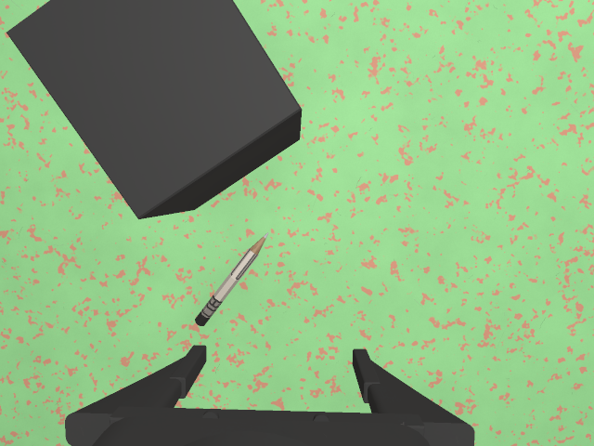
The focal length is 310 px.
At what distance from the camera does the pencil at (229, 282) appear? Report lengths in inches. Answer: Approximately 8.8 inches.
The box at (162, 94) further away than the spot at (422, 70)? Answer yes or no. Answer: no
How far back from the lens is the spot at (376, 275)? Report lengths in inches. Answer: I'd say 9.1 inches.
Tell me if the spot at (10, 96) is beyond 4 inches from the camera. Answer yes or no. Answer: yes
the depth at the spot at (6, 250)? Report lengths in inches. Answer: It's about 9.0 inches away.
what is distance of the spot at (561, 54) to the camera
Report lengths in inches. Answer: Estimated at 8.5 inches.
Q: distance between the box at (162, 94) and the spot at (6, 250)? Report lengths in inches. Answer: Just about 7.7 inches.
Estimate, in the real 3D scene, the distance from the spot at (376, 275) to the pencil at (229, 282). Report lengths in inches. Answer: Straight line: 4.3 inches.
